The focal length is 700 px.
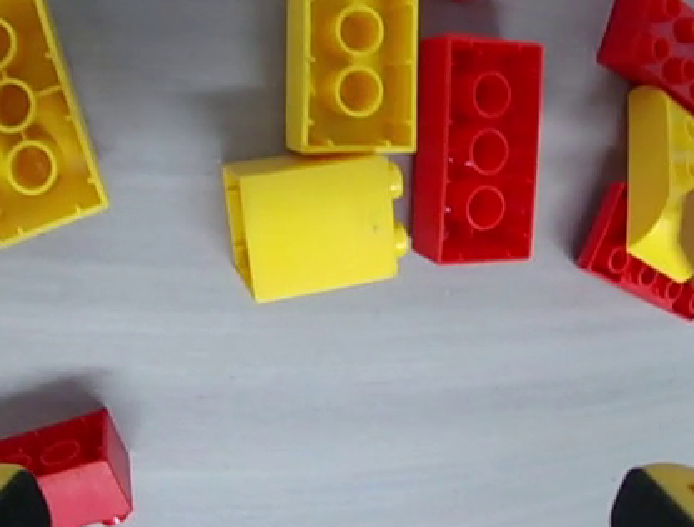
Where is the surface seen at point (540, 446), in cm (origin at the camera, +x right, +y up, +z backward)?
(7.4, -7.1, -25.5)

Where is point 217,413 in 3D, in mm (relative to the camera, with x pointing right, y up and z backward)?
(-39, -46, -210)

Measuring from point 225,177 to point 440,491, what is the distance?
13.8 cm

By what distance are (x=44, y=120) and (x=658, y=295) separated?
8.11 inches

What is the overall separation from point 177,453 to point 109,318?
49 mm

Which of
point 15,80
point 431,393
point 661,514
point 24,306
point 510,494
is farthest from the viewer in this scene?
point 510,494

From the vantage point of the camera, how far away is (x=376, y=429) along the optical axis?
22.9 cm

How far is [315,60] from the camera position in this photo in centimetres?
17.6

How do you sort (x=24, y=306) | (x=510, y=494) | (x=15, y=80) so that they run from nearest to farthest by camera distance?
(x=15, y=80), (x=24, y=306), (x=510, y=494)

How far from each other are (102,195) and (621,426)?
0.22 meters

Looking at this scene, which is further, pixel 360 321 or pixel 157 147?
pixel 360 321

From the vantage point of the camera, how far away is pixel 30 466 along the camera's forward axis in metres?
0.18

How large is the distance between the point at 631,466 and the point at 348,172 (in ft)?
0.64

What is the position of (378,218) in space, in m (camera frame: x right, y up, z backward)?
(0.008, 0.011, -0.179)

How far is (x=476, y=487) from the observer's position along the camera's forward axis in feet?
0.82

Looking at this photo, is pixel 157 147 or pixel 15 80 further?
pixel 157 147

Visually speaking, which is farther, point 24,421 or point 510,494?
point 510,494

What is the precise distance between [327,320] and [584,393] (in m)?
0.11

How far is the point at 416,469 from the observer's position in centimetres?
23.8

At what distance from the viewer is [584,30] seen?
0.22 m

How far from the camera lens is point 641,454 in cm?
27.7

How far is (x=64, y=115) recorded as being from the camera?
0.521 ft

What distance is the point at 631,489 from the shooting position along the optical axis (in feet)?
0.31
